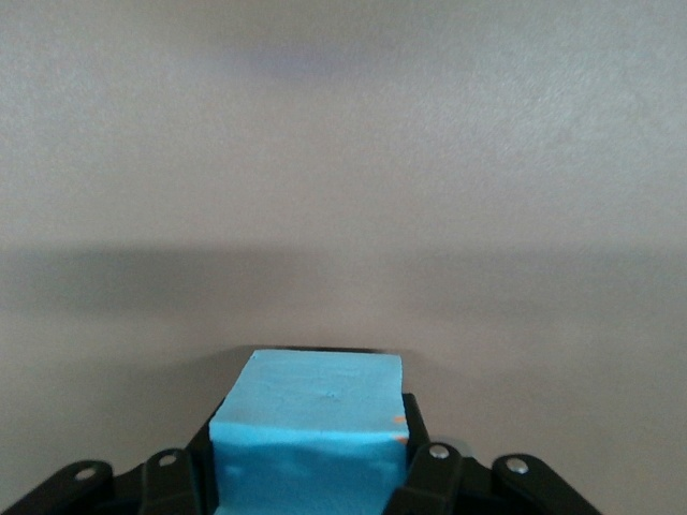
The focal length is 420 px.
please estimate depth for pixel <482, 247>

The depth is 179 mm.

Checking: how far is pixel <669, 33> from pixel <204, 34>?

184 mm or so.

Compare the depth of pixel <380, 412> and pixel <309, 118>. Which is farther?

Pixel <309, 118> lies farther out.

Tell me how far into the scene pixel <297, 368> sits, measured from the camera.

That's 155 mm.

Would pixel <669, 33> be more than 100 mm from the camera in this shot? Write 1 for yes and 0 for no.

1

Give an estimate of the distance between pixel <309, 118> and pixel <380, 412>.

Looks like 115 mm.

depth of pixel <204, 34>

Close to 165 mm.

